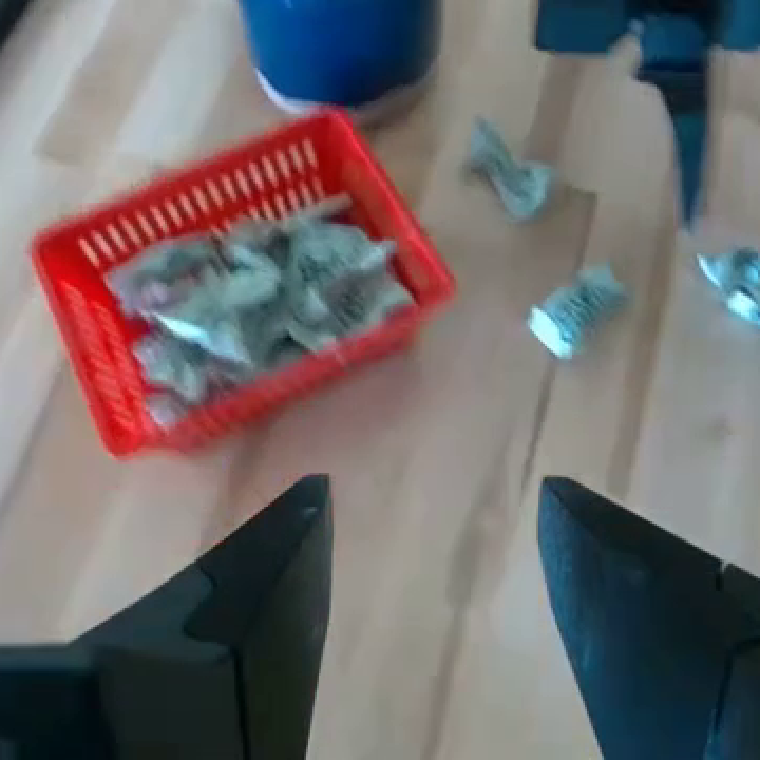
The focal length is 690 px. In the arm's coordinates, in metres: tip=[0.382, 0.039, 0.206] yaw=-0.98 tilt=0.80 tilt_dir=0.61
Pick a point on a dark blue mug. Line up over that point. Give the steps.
Dark blue mug: pixel (336, 43)
Going straight down, the gripper lands at: (409, 635)
Offset right in the picture ≈ -0.030 m
Offset up in the picture ≈ 0.253 m
Picture right, in the arm's axes = (cos(yaw), sin(yaw)) = (cos(-0.98), sin(-0.98)) = (0.557, -0.830)
Picture up, in the arm's axes = (-sin(yaw), cos(yaw)) = (0.830, 0.557)
Move = offset right × picture right + offset up × picture up = -0.030 × (0.557, -0.830) + 0.253 × (0.830, 0.557) = (0.193, 0.166) m
New position = tip + move = (0.382, 0.039) + (0.193, 0.166) = (0.575, 0.205) m
Length of the move = √(0.193² + 0.166²) = 0.255 m
Lined up already (within 0.02 m)? 0.255 ≥ 0.02, so no
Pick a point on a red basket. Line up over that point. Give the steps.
Red basket: pixel (239, 307)
Going straight down, the gripper lands at: (409, 635)
Offset right in the picture ≈ -0.069 m
Offset up in the picture ≈ 0.125 m
Picture right, in the arm's axes = (cos(yaw), sin(yaw)) = (cos(-0.98), sin(-0.98)) = (0.557, -0.830)
Picture up, in the arm's axes = (-sin(yaw), cos(yaw)) = (0.830, 0.557)
Move = offset right × picture right + offset up × picture up = -0.069 × (0.557, -0.830) + 0.125 × (0.830, 0.557) = (0.065, 0.127) m
New position = tip + move = (0.382, 0.039) + (0.065, 0.127) = (0.447, 0.166) m
Length of the move = √(0.065² + 0.127²) = 0.143 m
Lined up already (within 0.02 m)? 0.143 ≥ 0.02, so no
